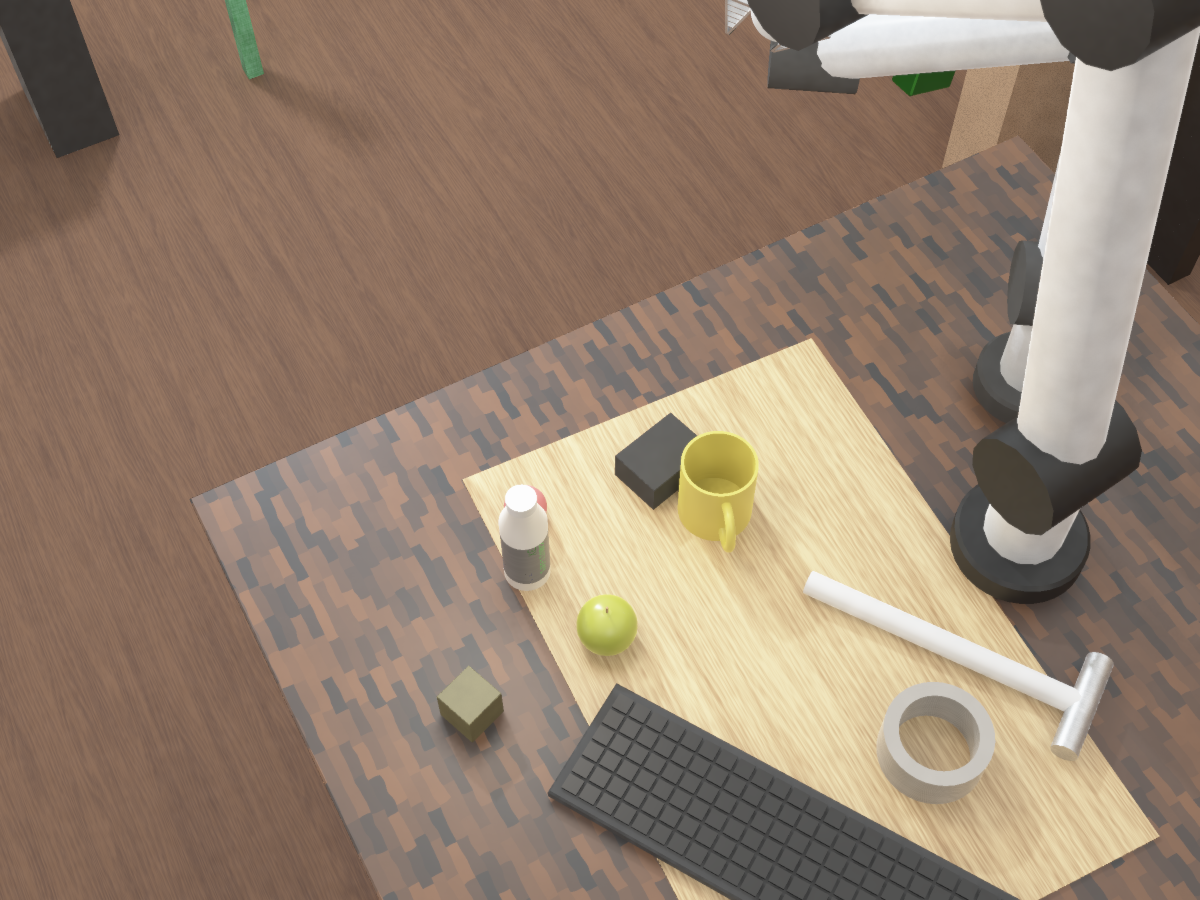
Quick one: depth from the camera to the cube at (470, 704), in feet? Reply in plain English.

Maybe 4.9 ft.

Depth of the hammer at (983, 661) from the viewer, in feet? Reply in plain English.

Maybe 5.0 ft.

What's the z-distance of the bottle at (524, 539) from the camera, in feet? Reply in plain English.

It's 5.0 ft away.

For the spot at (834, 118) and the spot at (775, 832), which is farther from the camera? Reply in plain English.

My answer is the spot at (834, 118).

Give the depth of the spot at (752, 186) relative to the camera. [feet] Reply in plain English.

That's 9.4 ft.

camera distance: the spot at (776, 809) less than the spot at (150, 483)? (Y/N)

Y

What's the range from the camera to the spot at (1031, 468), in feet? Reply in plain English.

Around 4.7 ft.

